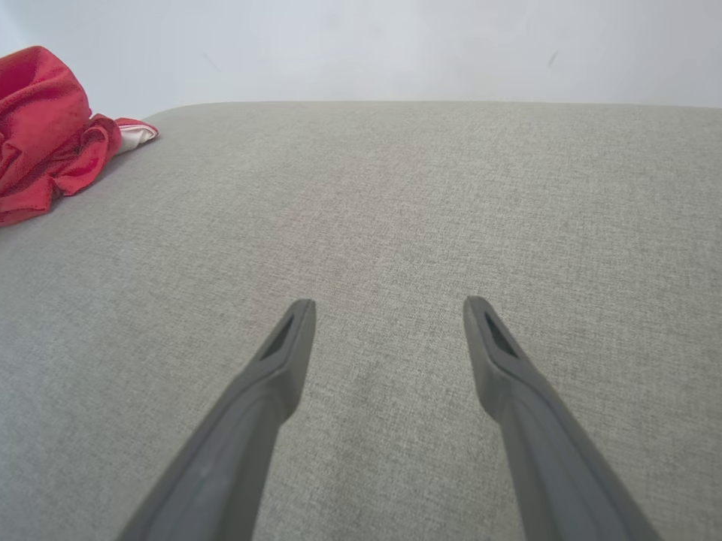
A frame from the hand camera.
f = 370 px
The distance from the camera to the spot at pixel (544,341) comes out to 5.5 in.
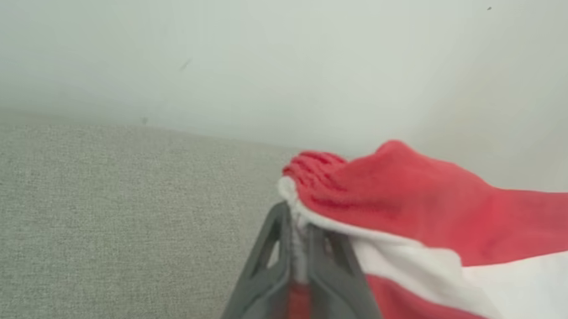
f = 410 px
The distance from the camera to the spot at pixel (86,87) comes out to 18.3 in.
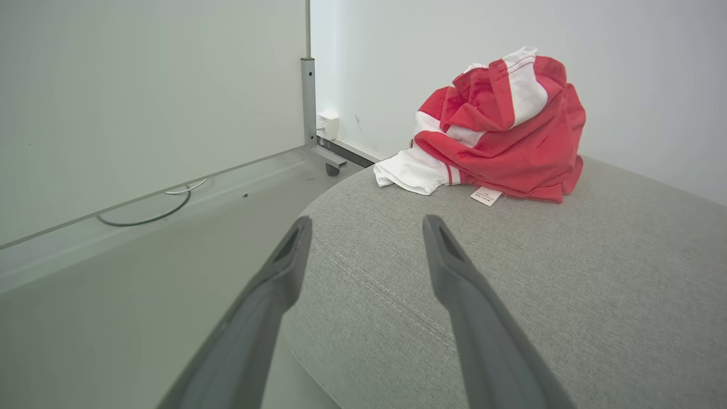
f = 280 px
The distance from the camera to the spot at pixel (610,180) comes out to 14.3 in.
